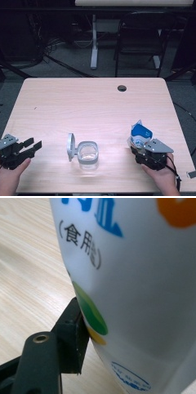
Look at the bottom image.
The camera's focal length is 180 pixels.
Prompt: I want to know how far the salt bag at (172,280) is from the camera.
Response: The camera is 42 mm from the salt bag at (172,280).

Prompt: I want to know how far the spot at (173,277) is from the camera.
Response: The camera is 42 mm from the spot at (173,277).

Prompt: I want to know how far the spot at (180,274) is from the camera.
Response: The camera is 41 mm from the spot at (180,274).

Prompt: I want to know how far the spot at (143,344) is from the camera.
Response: The camera is 61 mm from the spot at (143,344).

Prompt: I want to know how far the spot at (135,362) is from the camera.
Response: The camera is 69 mm from the spot at (135,362).

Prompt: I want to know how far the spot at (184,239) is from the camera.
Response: The camera is 36 mm from the spot at (184,239).

